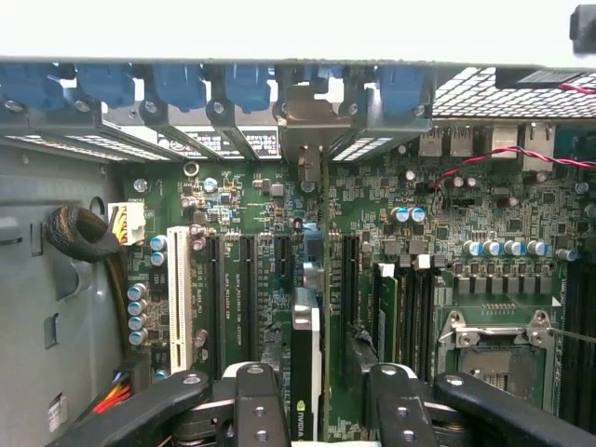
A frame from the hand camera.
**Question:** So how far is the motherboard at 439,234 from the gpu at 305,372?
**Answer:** 126 millimetres.

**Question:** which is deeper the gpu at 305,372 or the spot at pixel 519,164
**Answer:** The spot at pixel 519,164.

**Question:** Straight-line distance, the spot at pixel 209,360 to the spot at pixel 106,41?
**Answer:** 198 millimetres.

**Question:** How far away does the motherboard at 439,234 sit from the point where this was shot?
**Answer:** 225 millimetres.

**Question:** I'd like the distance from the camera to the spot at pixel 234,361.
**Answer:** 227 millimetres.

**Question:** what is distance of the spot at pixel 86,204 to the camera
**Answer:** 190 millimetres.

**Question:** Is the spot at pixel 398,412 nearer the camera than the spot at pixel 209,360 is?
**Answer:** Yep.

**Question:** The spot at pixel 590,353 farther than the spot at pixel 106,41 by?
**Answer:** 164 millimetres.

